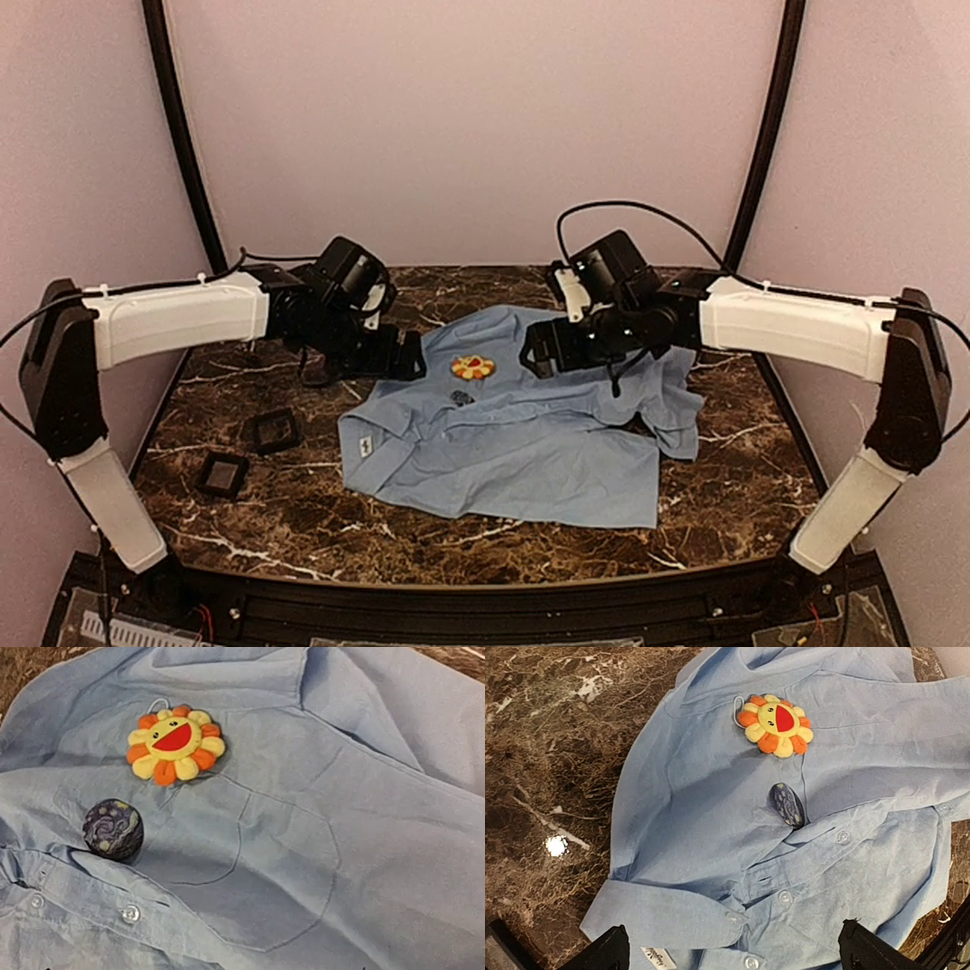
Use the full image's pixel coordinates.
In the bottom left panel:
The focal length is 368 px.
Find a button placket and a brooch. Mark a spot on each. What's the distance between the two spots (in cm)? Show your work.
Button placket: pixel (99, 900), depth: about 23.3 cm
Brooch: pixel (174, 745), depth: about 25.4 cm
Offset in the image plane: about 11.7 cm
Depth offset = 25.4 - 23.3 = 2.1 cm
Straight-line distance = sqrt(offset in the image plane^2 + depth offset^2) = sqrt(11.7^2 + 2.1^2) = 11.9 cm
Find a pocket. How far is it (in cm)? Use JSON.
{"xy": [279, 866], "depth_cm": 21.3}
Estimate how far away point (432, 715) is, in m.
0.24
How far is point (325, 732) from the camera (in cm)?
22.8
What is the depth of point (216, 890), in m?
0.22
